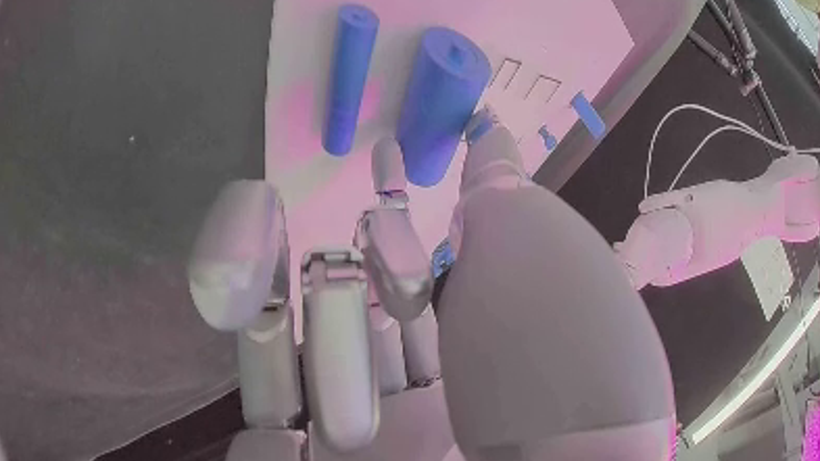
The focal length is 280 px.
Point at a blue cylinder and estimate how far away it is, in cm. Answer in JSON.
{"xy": [357, 26], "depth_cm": 7.7}
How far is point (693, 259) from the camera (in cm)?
32.0
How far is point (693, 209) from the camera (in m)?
0.326
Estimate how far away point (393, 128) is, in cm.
14.5
